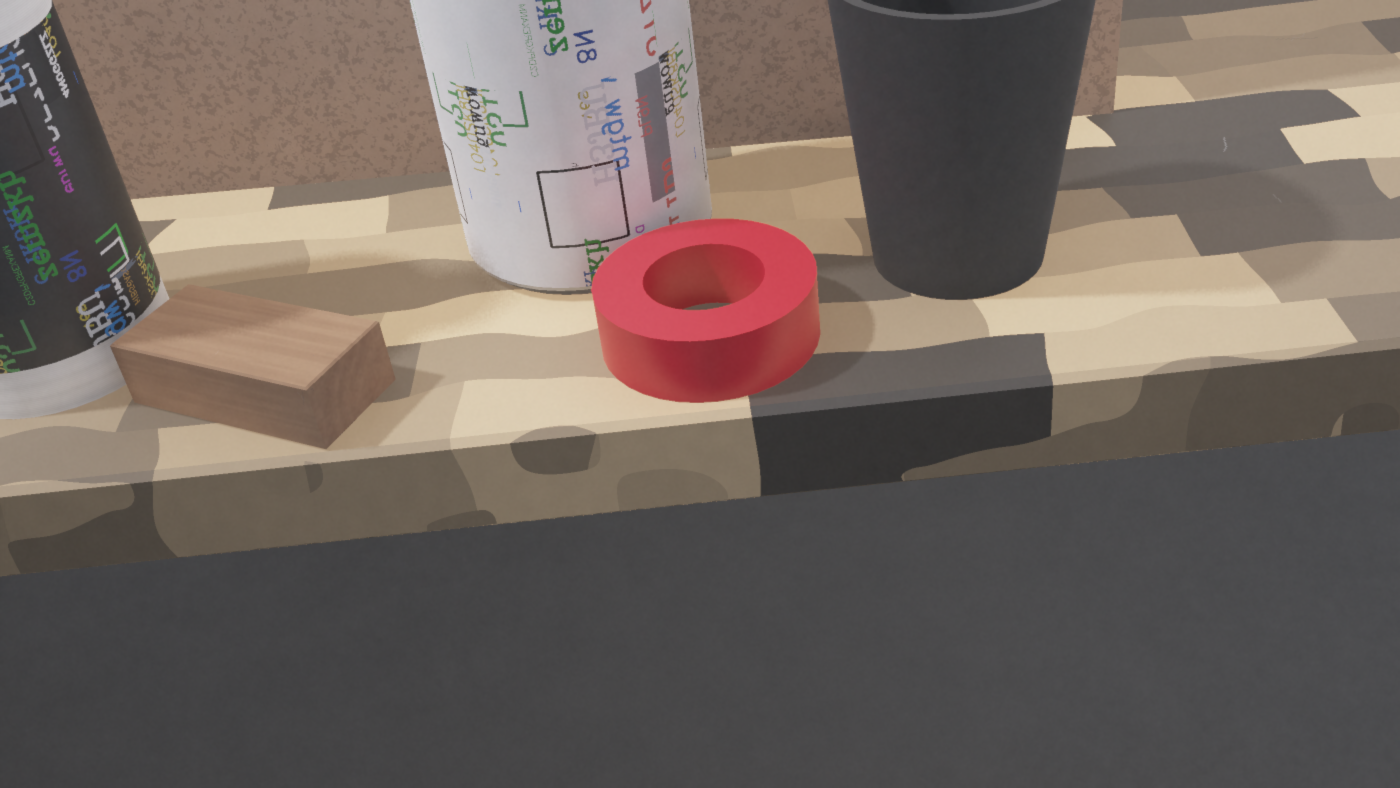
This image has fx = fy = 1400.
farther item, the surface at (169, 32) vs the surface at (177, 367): surface at (169, 32)
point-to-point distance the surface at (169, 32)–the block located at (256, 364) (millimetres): 149
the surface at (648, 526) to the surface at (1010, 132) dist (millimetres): 952
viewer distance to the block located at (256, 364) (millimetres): 350
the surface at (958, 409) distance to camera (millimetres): 349
